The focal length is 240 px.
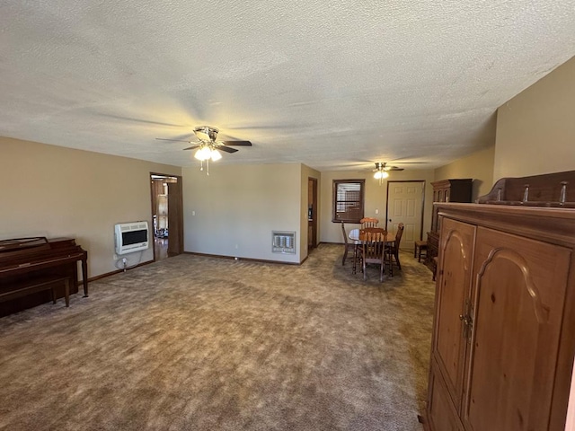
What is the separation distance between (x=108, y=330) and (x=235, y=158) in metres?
3.37

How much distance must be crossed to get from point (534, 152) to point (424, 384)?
1.97 metres

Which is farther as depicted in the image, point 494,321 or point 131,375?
point 131,375

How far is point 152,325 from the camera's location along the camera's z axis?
2920mm

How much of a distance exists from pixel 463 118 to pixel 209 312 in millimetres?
3656

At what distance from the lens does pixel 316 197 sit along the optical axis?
7.38m

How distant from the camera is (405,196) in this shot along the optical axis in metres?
6.98

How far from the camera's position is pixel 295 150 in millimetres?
3982

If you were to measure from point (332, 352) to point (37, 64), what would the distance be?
10.4 feet

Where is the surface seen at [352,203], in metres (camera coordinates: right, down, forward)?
(2.02, -0.38, 7.55)

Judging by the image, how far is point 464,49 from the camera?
1272 mm

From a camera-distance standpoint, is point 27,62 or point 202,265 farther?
point 202,265

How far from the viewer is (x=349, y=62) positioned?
140cm

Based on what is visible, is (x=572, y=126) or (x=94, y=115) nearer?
(x=572, y=126)

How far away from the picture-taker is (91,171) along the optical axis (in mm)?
4324

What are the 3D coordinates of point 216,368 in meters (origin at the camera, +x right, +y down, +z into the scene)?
(-0.64, 1.38, 2.20)

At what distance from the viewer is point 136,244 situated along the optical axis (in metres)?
4.98

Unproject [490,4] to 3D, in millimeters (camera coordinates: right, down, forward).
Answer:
(802, -837, 964)

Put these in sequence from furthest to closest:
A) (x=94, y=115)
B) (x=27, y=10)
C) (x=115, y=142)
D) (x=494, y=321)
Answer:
(x=115, y=142), (x=94, y=115), (x=27, y=10), (x=494, y=321)

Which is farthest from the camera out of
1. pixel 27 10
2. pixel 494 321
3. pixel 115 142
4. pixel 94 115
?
pixel 115 142

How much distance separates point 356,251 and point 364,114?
3255mm

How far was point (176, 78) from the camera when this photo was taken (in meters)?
1.60

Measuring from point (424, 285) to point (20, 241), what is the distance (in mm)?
6227
